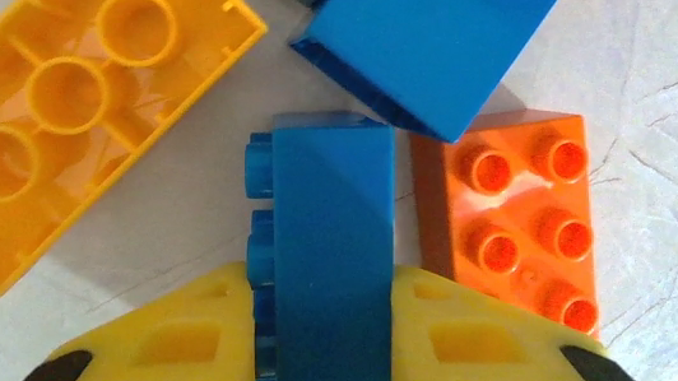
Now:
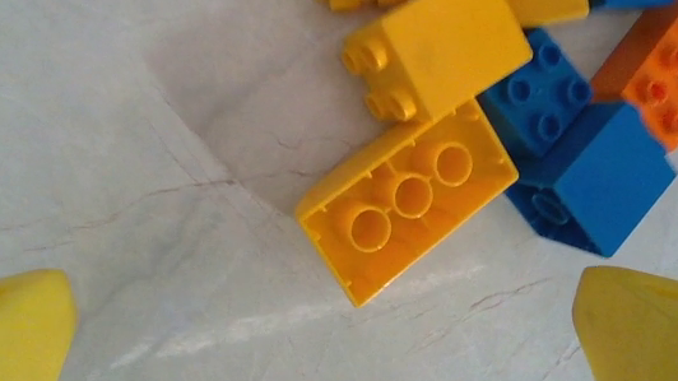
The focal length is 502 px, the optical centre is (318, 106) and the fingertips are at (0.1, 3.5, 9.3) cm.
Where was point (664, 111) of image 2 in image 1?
out of view
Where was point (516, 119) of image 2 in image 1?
out of view
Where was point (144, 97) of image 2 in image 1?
out of view
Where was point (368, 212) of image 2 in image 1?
out of view
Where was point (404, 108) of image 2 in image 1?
out of view
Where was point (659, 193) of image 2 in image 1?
[547, 9]
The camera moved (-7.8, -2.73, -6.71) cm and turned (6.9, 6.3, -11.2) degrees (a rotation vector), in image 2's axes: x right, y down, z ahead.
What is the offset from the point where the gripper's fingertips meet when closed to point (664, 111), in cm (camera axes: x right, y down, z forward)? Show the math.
In image 1: out of view, so can't triangulate
Depth ≈ 17.5 cm
Right of the camera = (x − centre x) × depth ÷ focal length = (664 − 318) × 17.5 ÷ 502 = 12.1 cm
Down from the camera = (y − centre y) × depth ÷ focal length = (111 − 106) × 17.5 ÷ 502 = 0.2 cm
From the fingertips = (right, down, depth) − fingertips = (12.1, 0.2, 17.5) − (0.1, 3.5, 9.3) = (12.0, -3.3, 8.2) cm
Between the fingers? no
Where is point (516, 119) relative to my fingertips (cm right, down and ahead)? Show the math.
In image 1: out of view, so can't triangulate
Depth ≈ 15.9 cm
Right of the camera = (x − centre x) × depth ÷ focal length = (516 − 318) × 15.9 ÷ 502 = 6.3 cm
Down from the camera = (y − centre y) × depth ÷ focal length = (119 − 106) × 15.9 ÷ 502 = 0.4 cm
From the fingertips = (right, down, depth) − fingertips = (6.3, 0.4, 15.9) − (0.1, 3.5, 9.3) = (6.2, -3.1, 6.6) cm
Between the fingers? no
